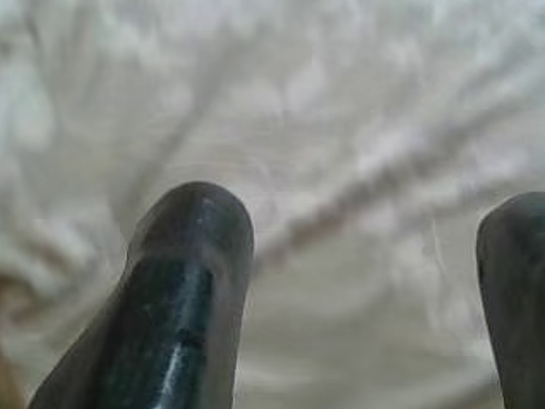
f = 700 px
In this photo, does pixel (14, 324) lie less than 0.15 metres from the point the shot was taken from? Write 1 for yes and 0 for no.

0

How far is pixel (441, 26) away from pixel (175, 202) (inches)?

17.5

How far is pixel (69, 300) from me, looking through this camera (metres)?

0.349

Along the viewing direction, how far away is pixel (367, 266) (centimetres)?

38.0

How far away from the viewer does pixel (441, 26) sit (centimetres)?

50.1

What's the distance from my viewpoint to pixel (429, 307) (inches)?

14.6

